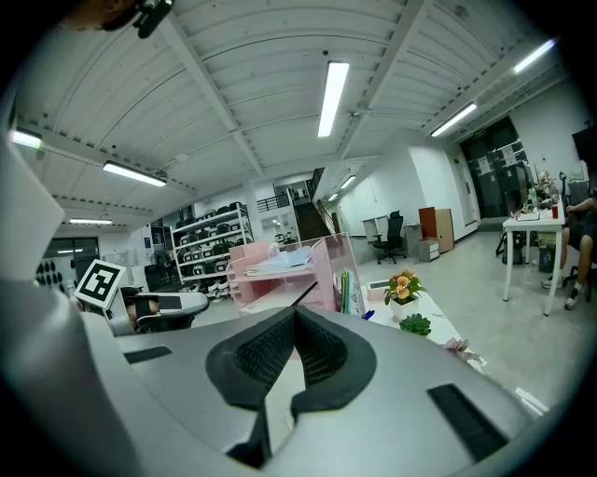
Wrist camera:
Checking: how far is the surface at (343, 292) from my camera right now?

~36 centimetres

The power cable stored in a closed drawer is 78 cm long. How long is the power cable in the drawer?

78 cm

Let me know the depth of the office chair at (394, 232).

~283 centimetres

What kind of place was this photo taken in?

A large indoor workspace

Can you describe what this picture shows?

A gripper with black ridged fingers points toward a desk with a pink organizer holding papers and a small potted plant with orange flowers, in a big white room with shelves, chairs and ceiling lights.

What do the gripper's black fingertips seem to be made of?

They seem to be made of rubber or a soft plastic.

